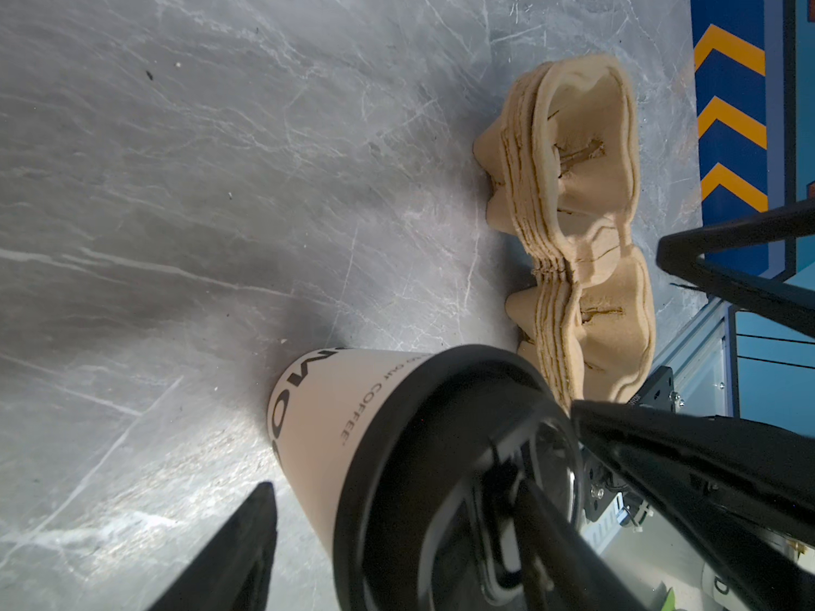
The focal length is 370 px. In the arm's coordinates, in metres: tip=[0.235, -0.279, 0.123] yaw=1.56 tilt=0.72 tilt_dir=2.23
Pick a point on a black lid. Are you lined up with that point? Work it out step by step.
Black lid: at (429, 482)
Going straight down, the gripper lands at: (397, 501)
Gap right in the image ≈ 0.001 m
Gap up in the image ≈ 0.010 m
Image right, in the arm's axes = (cos(yaw), sin(yaw)) = (cos(1.56), sin(1.56)) = (0.011, 1.000)
Image up, in the arm's axes = (-sin(yaw), cos(yaw)) = (-1.000, 0.011)
Move = gap right * image right + gap up * image up = 0.001 * (0.011, 1.000) + 0.010 * (-1.000, 0.011) = (-0.010, 0.001) m
New position = tip + move = (0.235, -0.279) + (-0.010, 0.001) = (0.225, -0.278) m
Length of the move = sqrt((-0.010)^2 + 0.001^2) = 0.010 m
Lined up (within 0.02 m)? 0.010 < 0.02, so yes
